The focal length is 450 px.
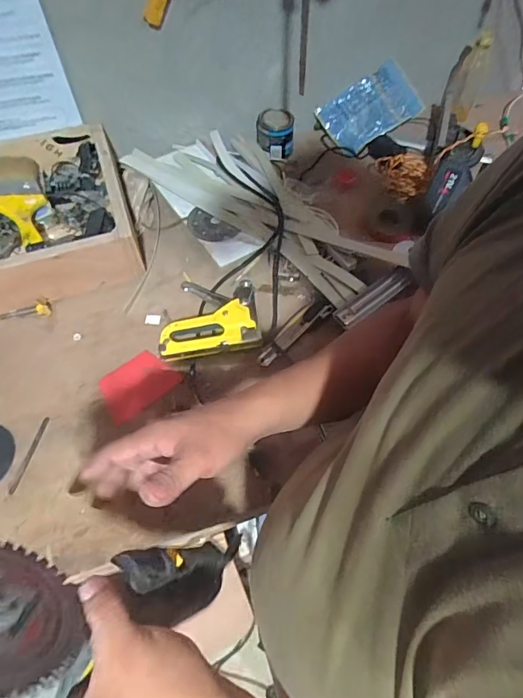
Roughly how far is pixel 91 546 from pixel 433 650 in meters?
0.478

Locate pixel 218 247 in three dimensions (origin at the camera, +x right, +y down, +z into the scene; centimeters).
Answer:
(-7.5, -18.2, 80.7)

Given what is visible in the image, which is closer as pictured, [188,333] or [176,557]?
[176,557]

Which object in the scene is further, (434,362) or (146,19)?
(146,19)

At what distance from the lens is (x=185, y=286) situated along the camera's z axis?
77.4 cm

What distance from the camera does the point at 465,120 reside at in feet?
3.621

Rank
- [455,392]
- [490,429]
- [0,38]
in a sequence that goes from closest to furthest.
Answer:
[490,429] < [455,392] < [0,38]

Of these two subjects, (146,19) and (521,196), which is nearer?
(521,196)

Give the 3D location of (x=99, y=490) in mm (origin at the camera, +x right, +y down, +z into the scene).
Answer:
(-147, 128, 430)

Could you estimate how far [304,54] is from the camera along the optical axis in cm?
113.8

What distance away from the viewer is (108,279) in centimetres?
76.8

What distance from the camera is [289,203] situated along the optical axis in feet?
2.749

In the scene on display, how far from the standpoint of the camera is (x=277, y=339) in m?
0.721

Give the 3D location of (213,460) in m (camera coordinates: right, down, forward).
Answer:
(-0.038, 0.090, 0.375)

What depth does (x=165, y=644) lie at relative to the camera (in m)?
0.298

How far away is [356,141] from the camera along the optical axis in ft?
3.202

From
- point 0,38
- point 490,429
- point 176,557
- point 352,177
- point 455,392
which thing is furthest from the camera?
point 352,177

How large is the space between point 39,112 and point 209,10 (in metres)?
0.349

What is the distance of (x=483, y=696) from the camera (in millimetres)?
186

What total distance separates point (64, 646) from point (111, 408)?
445 millimetres

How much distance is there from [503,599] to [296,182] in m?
0.803

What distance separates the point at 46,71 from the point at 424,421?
83.1 centimetres

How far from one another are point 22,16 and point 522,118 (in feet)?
3.489
